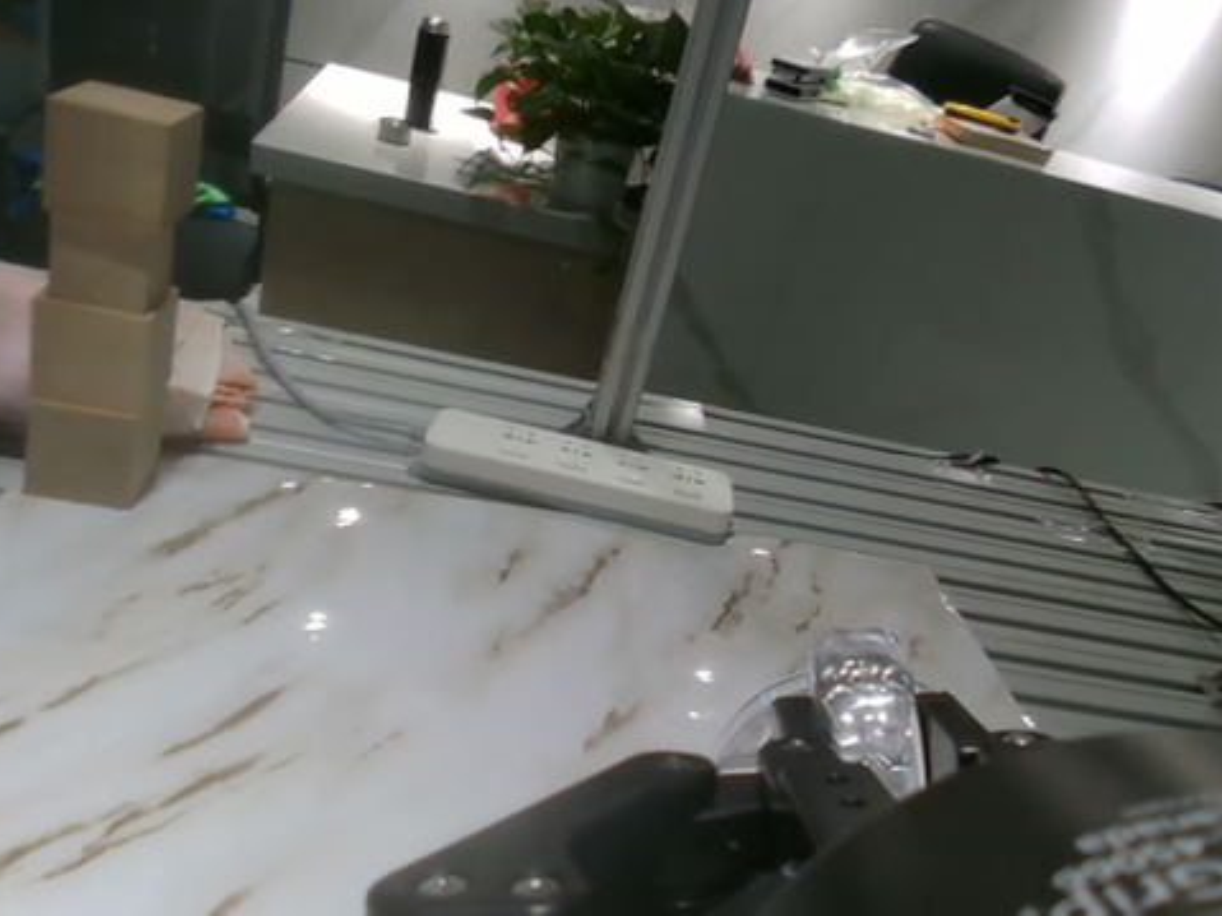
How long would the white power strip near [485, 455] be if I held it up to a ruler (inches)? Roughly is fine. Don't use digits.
Nine inches
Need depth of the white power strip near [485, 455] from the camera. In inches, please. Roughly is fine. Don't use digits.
Thirty-one inches
